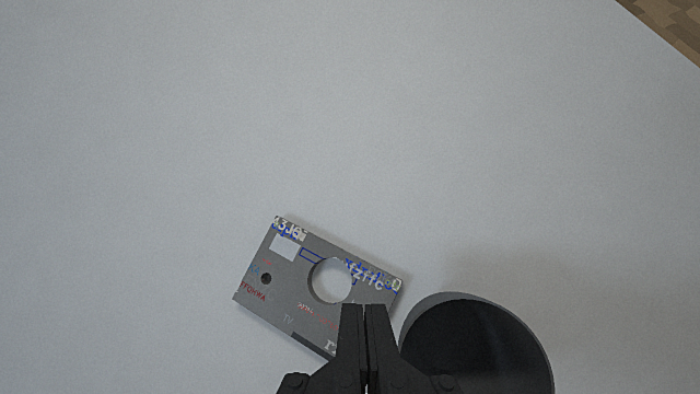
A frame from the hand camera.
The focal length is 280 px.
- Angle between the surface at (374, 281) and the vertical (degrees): 90 deg
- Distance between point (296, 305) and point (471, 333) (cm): 11.4 centimeters
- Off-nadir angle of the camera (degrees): 16 deg
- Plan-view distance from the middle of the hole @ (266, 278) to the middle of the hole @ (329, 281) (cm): 4.6 centimeters
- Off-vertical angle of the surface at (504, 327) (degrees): 6 deg
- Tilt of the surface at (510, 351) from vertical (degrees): 7 deg
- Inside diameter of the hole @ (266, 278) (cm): 0.8 centimeters
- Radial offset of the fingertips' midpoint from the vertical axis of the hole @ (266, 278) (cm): 7.7 centimeters
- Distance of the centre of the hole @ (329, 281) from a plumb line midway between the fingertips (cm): 3.2 centimeters
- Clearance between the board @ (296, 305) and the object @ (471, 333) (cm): 1.2 centimeters
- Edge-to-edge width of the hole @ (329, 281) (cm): 3.1 centimeters
